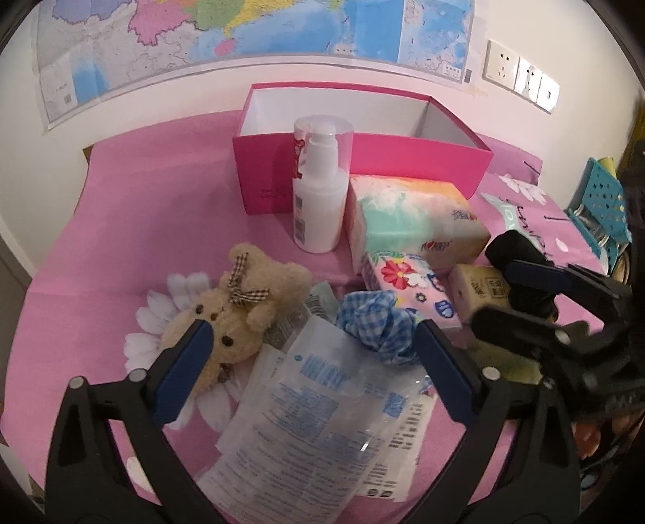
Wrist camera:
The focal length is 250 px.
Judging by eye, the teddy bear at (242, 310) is 146 mm from the camera.
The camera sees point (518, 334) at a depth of 77 mm.
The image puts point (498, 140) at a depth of 377 mm.
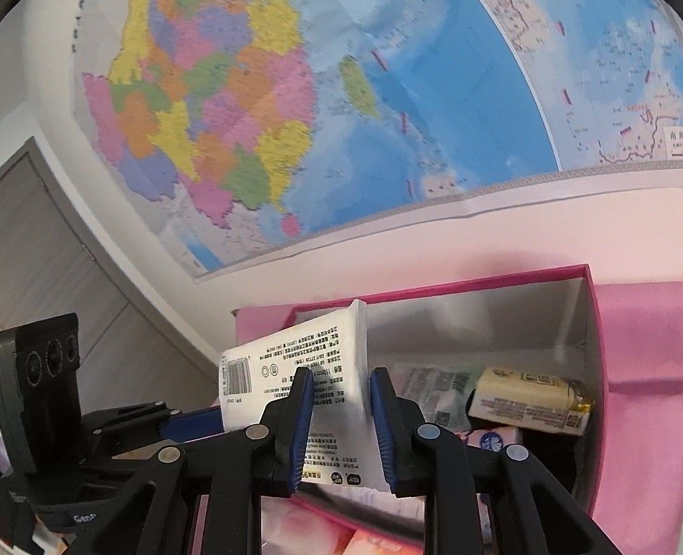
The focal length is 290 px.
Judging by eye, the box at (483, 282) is 188 mm from the camera.
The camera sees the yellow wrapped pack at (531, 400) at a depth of 124 mm.
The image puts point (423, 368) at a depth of 266 mm.
